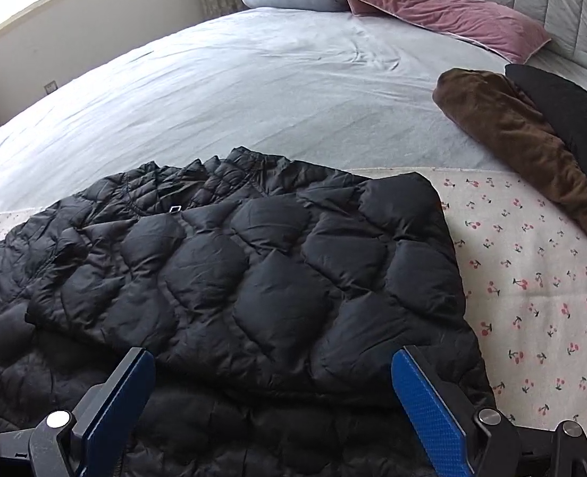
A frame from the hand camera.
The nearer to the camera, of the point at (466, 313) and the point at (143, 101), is the point at (466, 313).
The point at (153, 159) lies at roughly 45 centimeters from the camera.
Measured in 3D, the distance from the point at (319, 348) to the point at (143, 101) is 65 centimeters.
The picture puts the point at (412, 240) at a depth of 24 centimeters.
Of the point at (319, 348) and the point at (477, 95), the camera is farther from the point at (477, 95).
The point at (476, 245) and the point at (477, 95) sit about 22 centimeters from each other.
